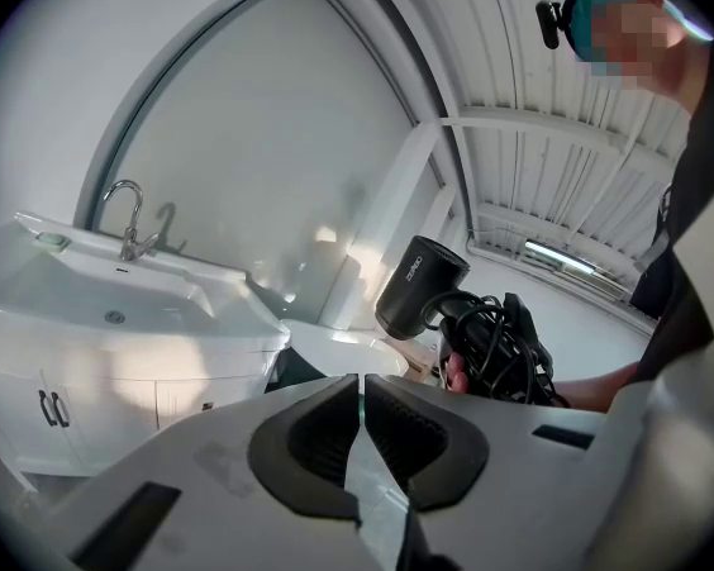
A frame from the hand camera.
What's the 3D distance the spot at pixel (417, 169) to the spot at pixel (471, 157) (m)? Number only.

0.96

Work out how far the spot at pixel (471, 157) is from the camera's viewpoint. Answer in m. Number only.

1.74

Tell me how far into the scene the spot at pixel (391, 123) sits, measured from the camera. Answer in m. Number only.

1.25

